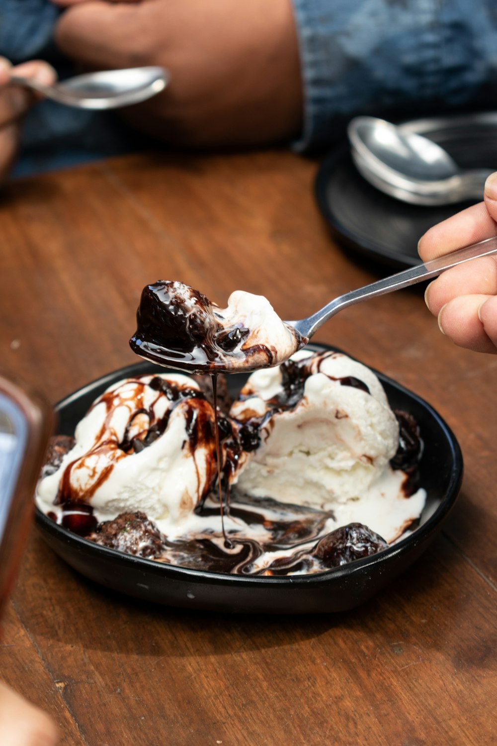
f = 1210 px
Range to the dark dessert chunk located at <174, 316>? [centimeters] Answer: 38 centimeters or so.
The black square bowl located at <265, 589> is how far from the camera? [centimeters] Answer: I'd estimate 36 centimeters.
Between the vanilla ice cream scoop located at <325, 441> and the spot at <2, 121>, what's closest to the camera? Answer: the vanilla ice cream scoop located at <325, 441>
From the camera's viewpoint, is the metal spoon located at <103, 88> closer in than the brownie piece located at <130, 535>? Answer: No.
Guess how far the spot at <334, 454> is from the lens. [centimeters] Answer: Somewhere near 43 centimeters.
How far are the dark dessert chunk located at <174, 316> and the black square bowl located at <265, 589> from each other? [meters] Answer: That's roughly 0.09 meters.
